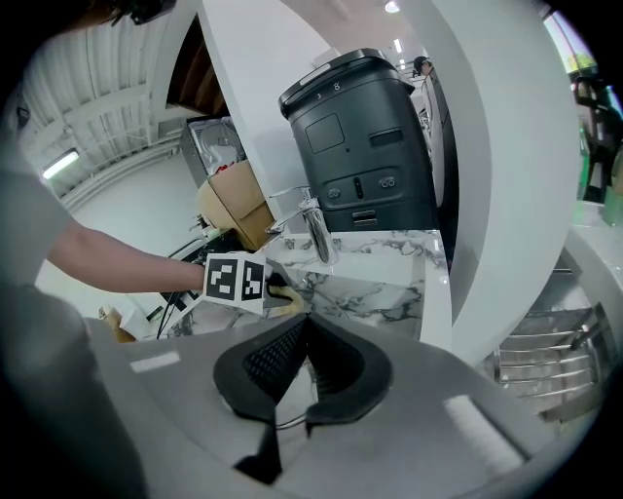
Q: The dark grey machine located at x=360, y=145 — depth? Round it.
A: 0.47 m
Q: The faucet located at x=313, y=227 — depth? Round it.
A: 0.29 m
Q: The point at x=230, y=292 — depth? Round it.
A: 0.16 m
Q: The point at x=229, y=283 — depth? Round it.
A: 0.16 m
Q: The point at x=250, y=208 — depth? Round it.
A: 0.75 m
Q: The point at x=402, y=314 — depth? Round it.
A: 0.24 m
